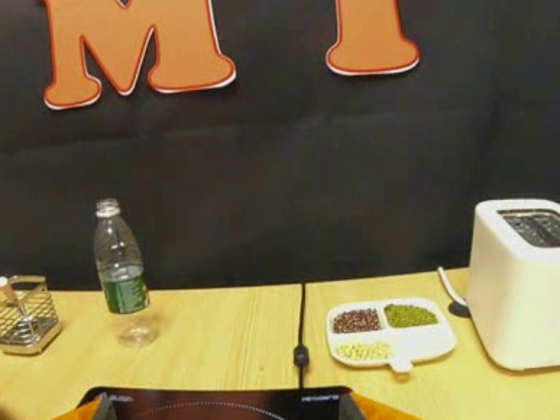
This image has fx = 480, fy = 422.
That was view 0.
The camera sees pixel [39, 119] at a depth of 66 centimeters.
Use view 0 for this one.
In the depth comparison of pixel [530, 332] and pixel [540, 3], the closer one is pixel [530, 332].
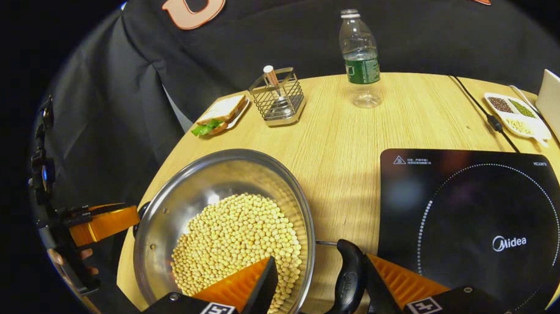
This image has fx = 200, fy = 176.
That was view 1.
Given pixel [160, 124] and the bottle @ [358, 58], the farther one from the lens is pixel [160, 124].
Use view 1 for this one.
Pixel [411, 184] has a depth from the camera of 15 centimeters.
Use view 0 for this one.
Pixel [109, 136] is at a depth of 67 centimeters.
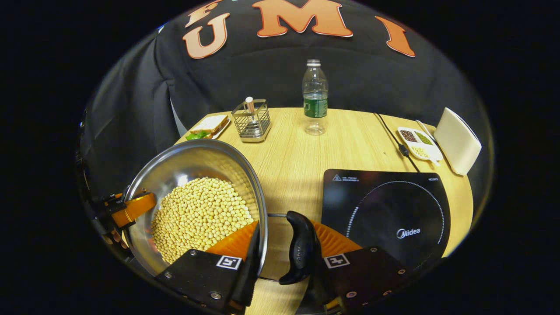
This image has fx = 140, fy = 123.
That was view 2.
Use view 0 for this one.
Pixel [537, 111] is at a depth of 63 centimeters.
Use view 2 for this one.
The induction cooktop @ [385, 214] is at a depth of 14 centimeters.
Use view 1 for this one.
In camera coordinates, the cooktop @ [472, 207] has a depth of 11 centimeters.
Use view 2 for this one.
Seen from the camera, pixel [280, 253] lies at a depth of 16 centimeters.
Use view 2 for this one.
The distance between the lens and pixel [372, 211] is 15 centimeters.
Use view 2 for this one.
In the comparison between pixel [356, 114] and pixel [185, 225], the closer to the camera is pixel [185, 225].
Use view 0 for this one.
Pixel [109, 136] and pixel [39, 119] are 13 centimeters apart.
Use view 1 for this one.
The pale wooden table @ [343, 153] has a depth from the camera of 27 centimeters.
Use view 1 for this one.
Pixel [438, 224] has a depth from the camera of 11 centimeters.
